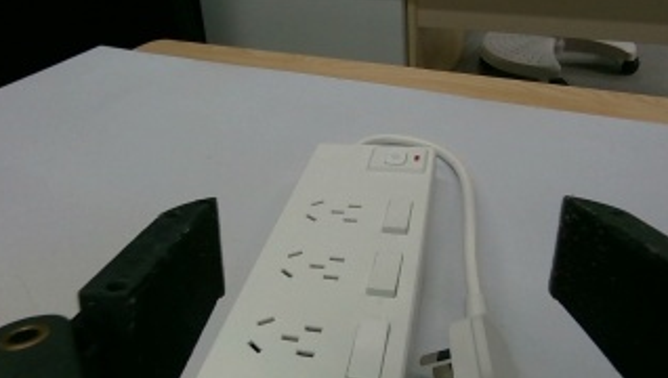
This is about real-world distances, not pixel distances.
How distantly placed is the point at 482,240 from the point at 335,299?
0.105 metres

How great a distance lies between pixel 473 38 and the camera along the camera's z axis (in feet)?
6.627

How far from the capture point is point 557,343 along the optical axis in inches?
8.21

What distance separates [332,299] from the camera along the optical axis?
214 millimetres

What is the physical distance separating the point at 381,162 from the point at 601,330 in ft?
0.719

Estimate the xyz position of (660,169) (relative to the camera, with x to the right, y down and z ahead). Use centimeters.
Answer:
(22.3, -1.4, 30.3)

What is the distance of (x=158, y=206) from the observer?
33.2 centimetres

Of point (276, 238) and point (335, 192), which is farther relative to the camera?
point (335, 192)

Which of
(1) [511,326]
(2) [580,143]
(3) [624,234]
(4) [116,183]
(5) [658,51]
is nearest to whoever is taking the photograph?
(3) [624,234]

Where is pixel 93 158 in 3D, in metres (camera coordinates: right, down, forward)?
(-0.208, -0.026, 0.400)

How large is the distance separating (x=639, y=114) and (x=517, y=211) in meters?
0.202

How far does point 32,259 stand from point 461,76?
16.48 inches

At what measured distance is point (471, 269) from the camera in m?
0.219

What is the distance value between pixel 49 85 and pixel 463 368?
1.916 ft

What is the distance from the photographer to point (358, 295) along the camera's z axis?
21.5cm

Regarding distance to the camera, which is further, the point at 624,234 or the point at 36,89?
the point at 36,89

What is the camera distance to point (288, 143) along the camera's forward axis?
1.259ft

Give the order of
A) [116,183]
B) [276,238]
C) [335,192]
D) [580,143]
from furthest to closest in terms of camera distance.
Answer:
[116,183], [580,143], [335,192], [276,238]

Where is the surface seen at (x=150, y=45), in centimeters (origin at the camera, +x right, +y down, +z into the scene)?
(-27.4, -21.5, 69.0)

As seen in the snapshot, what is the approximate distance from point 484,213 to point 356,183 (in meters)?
0.084

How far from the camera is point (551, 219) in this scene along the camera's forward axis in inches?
10.86

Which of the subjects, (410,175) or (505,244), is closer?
(505,244)

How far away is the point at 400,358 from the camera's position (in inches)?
7.30
